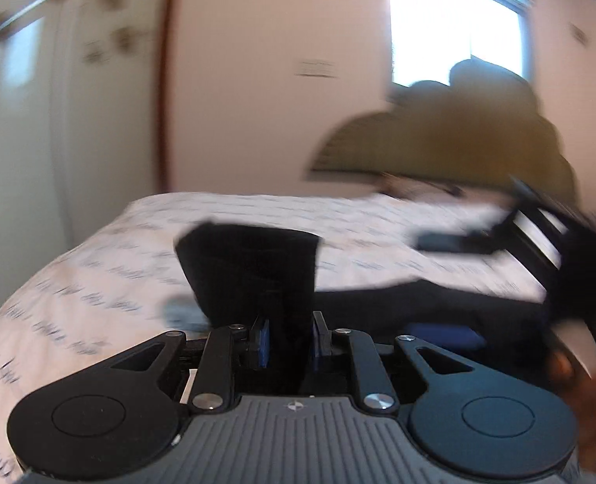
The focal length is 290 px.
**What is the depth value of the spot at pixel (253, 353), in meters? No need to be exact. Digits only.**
0.09

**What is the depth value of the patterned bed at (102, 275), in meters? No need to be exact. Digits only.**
0.30

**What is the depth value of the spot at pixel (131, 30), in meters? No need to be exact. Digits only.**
0.87

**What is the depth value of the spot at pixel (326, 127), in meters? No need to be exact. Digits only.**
1.41

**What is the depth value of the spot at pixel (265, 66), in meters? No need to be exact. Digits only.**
1.29

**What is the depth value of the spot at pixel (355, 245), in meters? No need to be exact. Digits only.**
0.46

